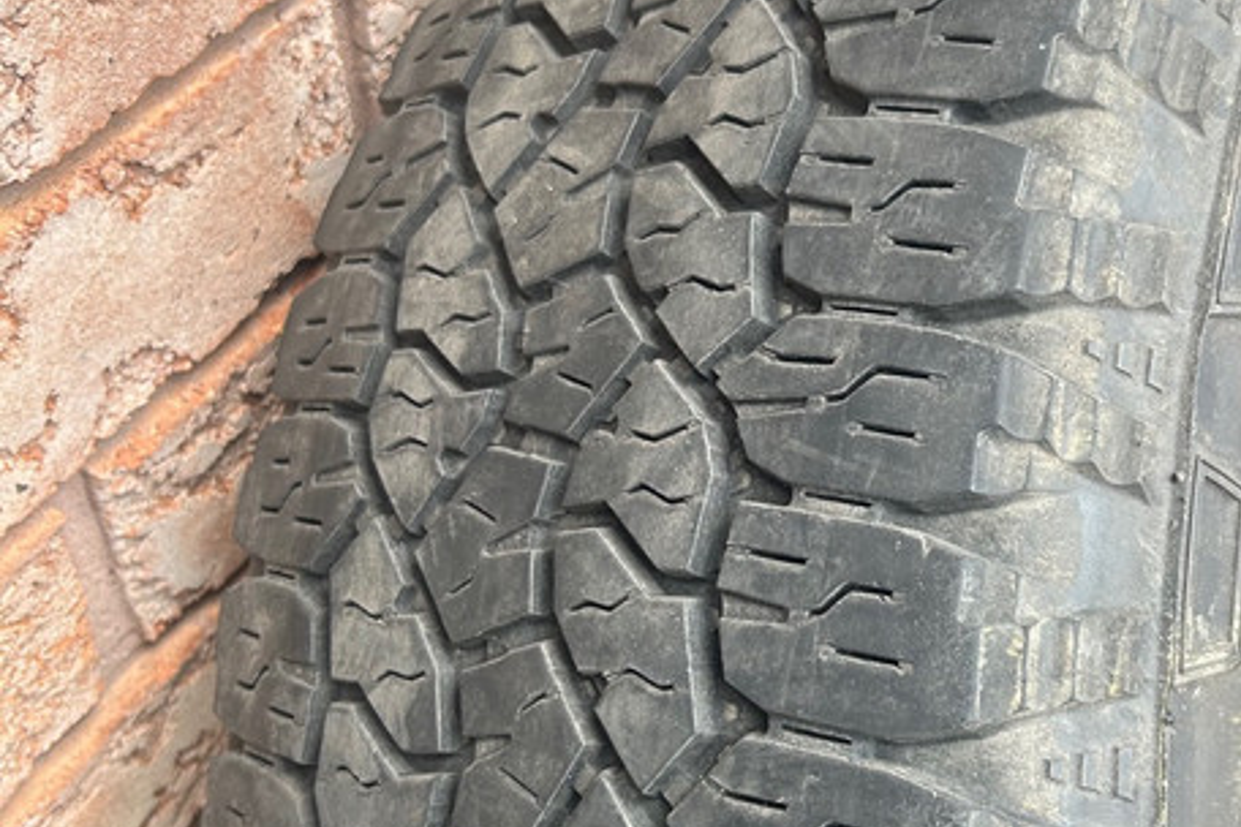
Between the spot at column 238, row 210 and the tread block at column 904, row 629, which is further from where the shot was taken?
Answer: The spot at column 238, row 210
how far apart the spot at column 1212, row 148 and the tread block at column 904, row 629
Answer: 0.13 meters
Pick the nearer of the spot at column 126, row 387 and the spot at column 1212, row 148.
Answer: The spot at column 1212, row 148
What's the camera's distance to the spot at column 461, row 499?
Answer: 0.67 meters
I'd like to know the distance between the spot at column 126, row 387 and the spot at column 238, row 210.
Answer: 0.06 meters
